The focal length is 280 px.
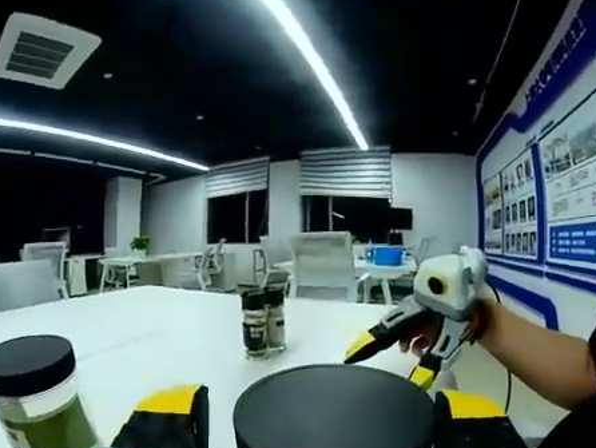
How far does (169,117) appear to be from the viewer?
3.224 meters

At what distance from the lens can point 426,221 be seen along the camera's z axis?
4042mm

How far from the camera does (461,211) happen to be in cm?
383.4

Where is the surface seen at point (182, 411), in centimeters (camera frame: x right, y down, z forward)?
(-4.2, 6.3, 7.7)

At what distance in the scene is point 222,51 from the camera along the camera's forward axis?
214.4 cm

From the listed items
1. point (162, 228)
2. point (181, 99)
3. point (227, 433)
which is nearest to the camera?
point (227, 433)

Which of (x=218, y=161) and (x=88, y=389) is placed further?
(x=218, y=161)

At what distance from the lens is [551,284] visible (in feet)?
4.699

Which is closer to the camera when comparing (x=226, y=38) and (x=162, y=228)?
(x=226, y=38)

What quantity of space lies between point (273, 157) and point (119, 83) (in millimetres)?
3234

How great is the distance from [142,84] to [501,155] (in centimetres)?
404.1

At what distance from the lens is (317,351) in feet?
1.450

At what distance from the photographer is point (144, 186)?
6.052 meters

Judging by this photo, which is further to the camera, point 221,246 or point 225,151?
point 225,151

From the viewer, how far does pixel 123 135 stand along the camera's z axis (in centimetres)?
341.8

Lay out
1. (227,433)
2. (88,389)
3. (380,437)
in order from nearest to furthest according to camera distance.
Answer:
(380,437) → (227,433) → (88,389)

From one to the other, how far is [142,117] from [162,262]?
2.126 metres

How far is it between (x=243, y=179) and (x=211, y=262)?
6.073ft

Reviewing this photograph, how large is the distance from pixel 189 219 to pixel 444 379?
5.787 metres

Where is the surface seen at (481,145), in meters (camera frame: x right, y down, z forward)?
(2.703, -1.293, 3.487)

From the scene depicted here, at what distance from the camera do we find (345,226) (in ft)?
14.882

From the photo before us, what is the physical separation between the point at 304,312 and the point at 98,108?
3.437 meters

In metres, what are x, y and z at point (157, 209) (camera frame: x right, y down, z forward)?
(-3.190, -0.421, 5.854)
